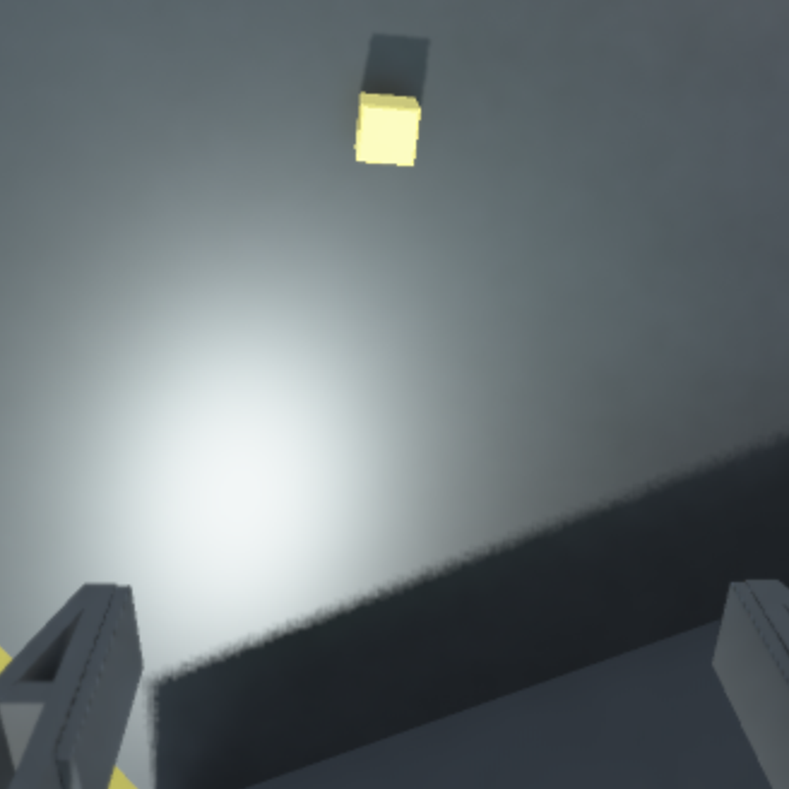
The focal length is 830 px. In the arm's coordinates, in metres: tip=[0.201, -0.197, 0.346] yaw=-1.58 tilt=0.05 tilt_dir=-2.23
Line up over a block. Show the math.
Block: pixel (388, 128)
Going straight down, the gripper lands at: (352, 119)
Offset right in the image ≈ 0.015 m
Offset up in the image ≈ 0.002 m
Image right, in the arm's axes = (cos(yaw), sin(yaw)) = (cos(-1.58), sin(-1.58)) = (-0.009, -1.000)
Image up, in the arm's axes = (-sin(yaw), cos(yaw)) = (1.000, -0.009)
Move = offset right * image right + offset up * image up = 0.015 * (-0.009, -1.000) + 0.002 * (1.000, -0.009) = (0.002, -0.015) m
Target = tip + move = (0.201, -0.197) + (0.002, -0.015) = (0.203, -0.212) m
Distance to move = sqrt(0.002^2 + (-0.015)^2) = 0.015 m
Lined up to begin with (within 0.02 m)? 0.015 < 0.02, so yes
